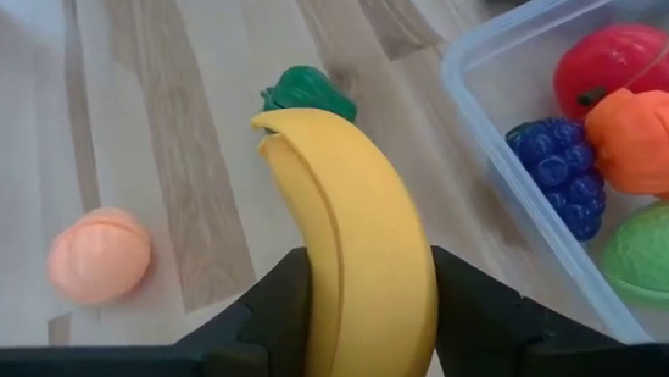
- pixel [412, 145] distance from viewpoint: 10.0 inches.
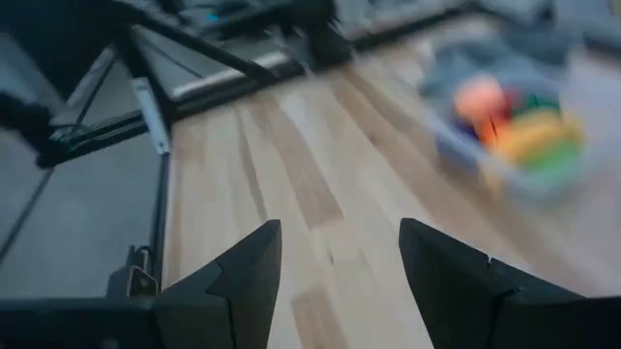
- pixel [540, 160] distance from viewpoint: 12.5 inches.
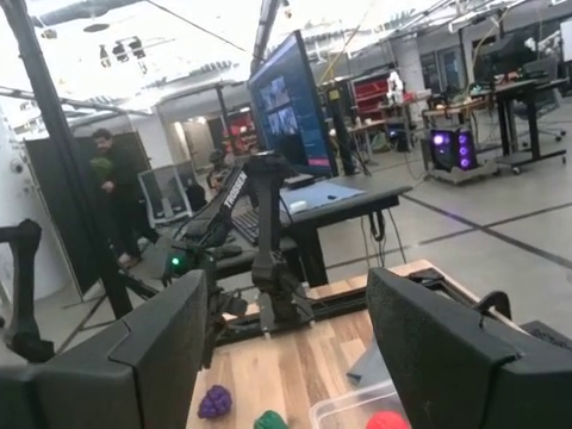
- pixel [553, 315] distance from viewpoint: 86.4 inches.
